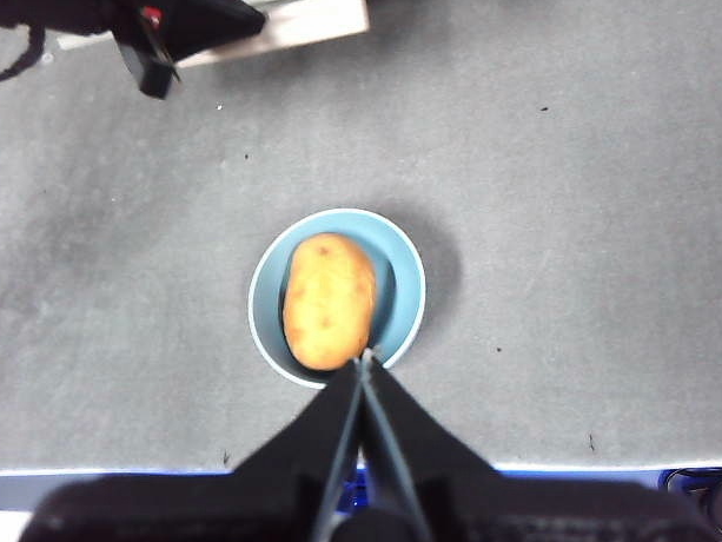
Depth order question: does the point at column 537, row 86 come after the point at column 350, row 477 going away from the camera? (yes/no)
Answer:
Yes
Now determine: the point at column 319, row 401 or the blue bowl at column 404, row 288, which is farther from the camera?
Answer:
The blue bowl at column 404, row 288, by depth.
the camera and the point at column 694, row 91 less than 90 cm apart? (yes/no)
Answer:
Yes
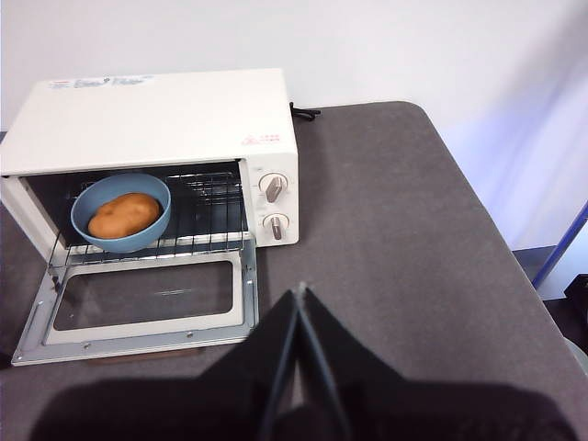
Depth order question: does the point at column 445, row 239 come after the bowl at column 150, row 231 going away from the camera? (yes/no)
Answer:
Yes
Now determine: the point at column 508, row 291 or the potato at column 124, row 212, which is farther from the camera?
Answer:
The point at column 508, row 291, by depth.
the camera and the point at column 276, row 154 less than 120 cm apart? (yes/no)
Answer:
Yes
